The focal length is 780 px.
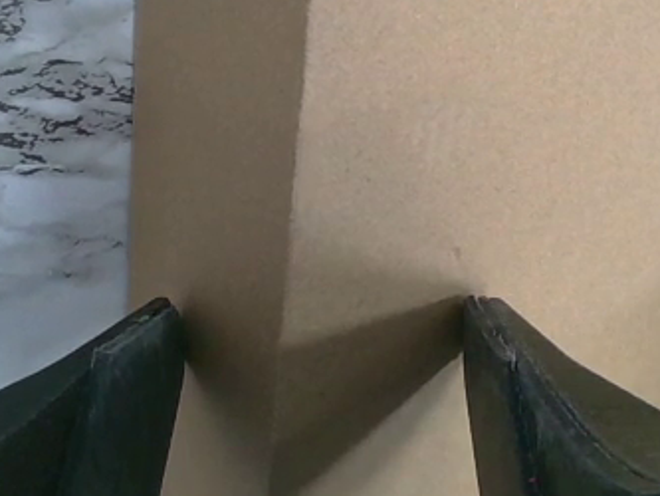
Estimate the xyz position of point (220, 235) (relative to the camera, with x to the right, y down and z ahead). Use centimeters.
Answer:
(-1.8, -0.2, 13.2)

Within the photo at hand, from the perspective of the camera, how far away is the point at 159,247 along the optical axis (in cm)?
15.4

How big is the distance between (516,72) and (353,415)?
0.065 meters

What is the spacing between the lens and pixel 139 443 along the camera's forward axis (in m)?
0.118

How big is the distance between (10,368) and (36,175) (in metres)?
0.041

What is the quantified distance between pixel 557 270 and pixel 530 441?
68mm

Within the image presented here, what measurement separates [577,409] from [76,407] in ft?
0.197

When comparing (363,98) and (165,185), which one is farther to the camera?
(165,185)

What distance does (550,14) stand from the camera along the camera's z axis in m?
0.131

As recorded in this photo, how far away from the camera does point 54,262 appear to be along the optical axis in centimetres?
16.2

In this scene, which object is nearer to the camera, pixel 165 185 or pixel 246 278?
pixel 246 278

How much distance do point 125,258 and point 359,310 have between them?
66 mm

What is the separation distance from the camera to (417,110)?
0.396ft

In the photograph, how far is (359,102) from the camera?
11.4 cm

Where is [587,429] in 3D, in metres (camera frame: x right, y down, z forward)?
(0.028, 0.019, 0.083)

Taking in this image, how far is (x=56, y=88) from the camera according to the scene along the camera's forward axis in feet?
0.497

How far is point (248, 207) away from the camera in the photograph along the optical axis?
4.86 inches

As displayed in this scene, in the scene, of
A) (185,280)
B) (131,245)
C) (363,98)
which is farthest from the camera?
(131,245)

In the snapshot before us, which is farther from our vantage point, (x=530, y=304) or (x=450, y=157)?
(x=530, y=304)

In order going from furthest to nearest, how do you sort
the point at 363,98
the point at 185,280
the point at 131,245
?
the point at 131,245, the point at 185,280, the point at 363,98

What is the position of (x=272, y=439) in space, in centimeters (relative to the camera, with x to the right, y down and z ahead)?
(-0.9, 3.0, 12.5)

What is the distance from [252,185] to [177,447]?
0.199ft

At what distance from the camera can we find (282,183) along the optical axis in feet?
0.376
